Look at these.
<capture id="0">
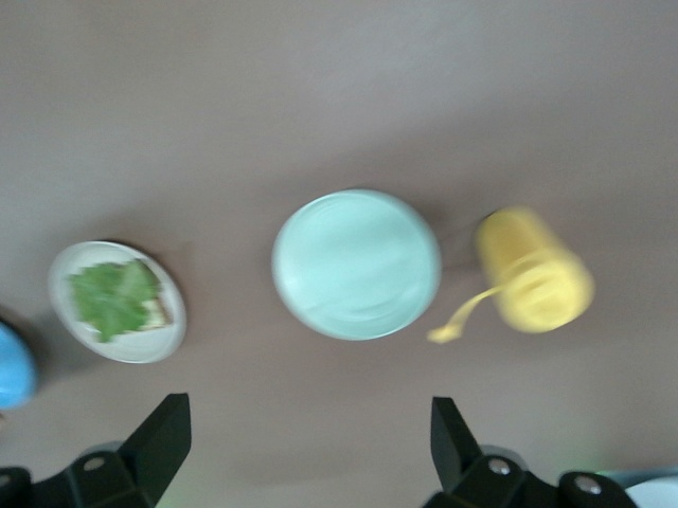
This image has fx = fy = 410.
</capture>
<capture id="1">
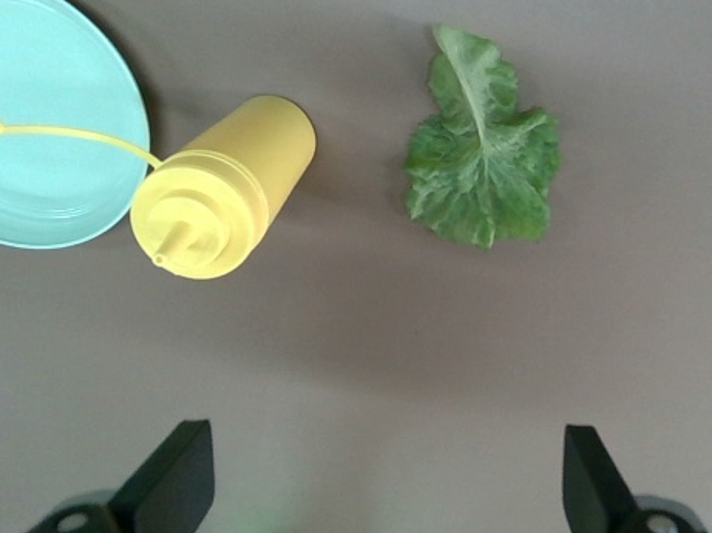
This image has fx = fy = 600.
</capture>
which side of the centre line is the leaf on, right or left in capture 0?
left

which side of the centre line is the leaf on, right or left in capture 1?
right

